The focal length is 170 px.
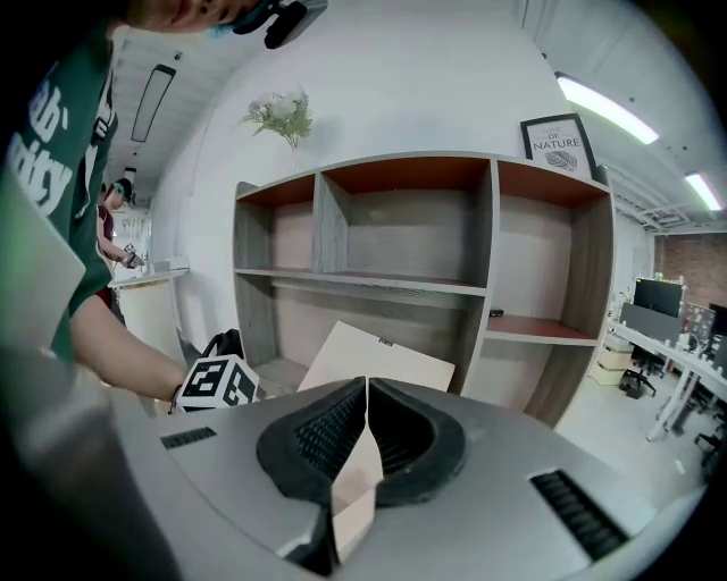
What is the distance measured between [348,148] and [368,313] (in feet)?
1.508

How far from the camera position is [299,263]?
0.497 m

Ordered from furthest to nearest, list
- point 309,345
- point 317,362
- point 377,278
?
point 309,345 → point 317,362 → point 377,278

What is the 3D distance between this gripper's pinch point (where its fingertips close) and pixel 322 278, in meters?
0.244

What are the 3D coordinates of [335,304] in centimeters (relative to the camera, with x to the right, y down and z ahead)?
(-8.9, 3.7, 46.9)

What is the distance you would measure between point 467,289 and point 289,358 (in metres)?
0.615

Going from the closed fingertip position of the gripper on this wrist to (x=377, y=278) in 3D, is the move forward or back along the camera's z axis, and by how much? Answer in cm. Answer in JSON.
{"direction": "forward", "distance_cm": 18.2}

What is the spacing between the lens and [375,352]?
0.386 metres

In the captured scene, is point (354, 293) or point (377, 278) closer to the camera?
point (377, 278)

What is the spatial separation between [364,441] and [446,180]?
53.0 centimetres

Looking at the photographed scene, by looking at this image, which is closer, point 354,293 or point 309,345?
point 354,293

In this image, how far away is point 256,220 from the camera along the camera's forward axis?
0.465 metres

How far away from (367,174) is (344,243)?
172 mm

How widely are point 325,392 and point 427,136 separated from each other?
1.712 ft

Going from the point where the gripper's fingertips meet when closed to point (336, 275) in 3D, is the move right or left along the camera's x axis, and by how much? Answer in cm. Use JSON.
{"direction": "left", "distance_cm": 5.1}

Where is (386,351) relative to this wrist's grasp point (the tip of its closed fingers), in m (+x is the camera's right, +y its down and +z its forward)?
(0.050, 0.083, 0.272)

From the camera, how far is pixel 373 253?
417 mm

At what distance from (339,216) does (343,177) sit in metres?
0.088

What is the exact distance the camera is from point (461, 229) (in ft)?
1.108

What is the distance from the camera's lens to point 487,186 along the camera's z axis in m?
0.222

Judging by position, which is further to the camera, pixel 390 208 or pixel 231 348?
pixel 231 348

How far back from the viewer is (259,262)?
1.657 feet

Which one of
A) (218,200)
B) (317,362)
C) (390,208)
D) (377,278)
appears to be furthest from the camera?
(218,200)

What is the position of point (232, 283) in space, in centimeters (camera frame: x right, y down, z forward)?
(-60.8, -3.8, 65.4)

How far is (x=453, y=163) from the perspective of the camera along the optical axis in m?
0.230

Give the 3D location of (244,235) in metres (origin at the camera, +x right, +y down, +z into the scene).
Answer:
(-0.373, -0.170, 0.442)

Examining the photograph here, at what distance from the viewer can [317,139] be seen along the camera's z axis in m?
0.417
